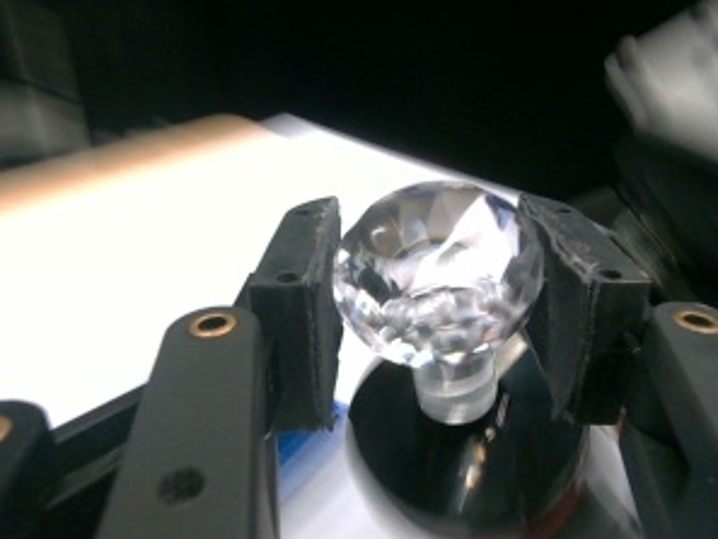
Input: From the camera, how far is the crystal stopper at pixel column 438, row 269?
A. 8.8 centimeters
B. 13.5 centimeters
Output: A
Input: For this image, is the camera closer to the point at column 479, row 100 or not, when compared with the point at column 139, row 373?
A. Yes
B. No
Output: B
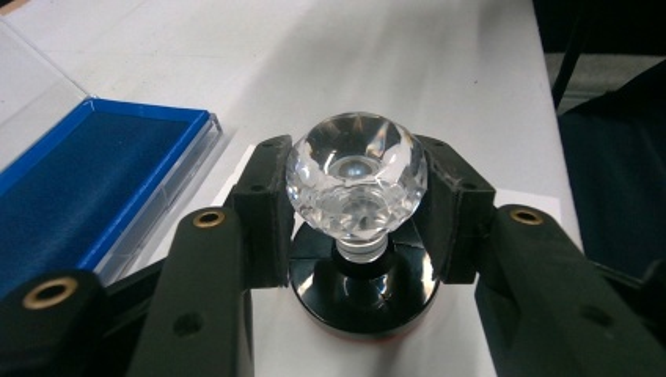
Input: From the camera, how far is the point at column 154, row 253?
A. 14.5 centimeters
B. 6.1 centimeters
C. 9.4 centimeters
D. 22.3 centimeters
Output: A
Input: For this image, is the camera closer to the point at column 107, row 175 or not, when compared with the point at column 377, row 18?
A. Yes
B. No
Output: A
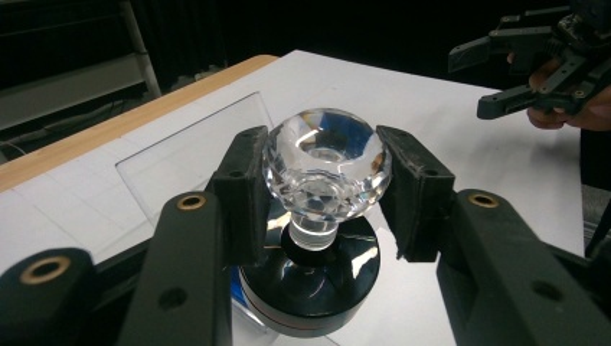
Input: From the camera, how far is the point at column 116, row 30?
A. 144.5 centimeters
B. 252.0 centimeters
Output: A
Input: For this image, is the camera closer to the point at column 103, row 91 or not, when compared with the point at column 463, row 267?
A. Yes
B. No
Output: B
